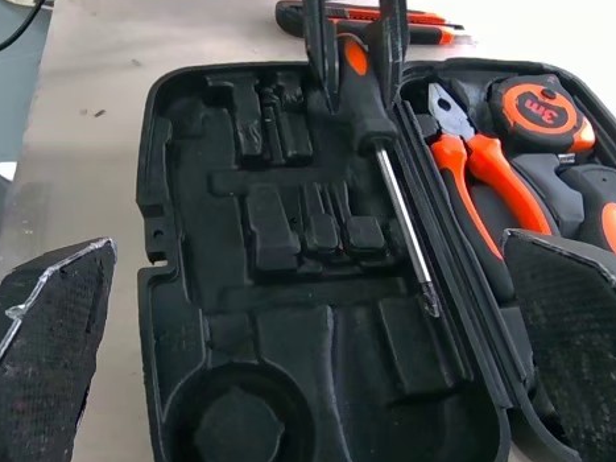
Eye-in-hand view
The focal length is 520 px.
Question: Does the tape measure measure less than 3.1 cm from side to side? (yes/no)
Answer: No

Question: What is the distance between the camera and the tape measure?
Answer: Around 31.2 cm

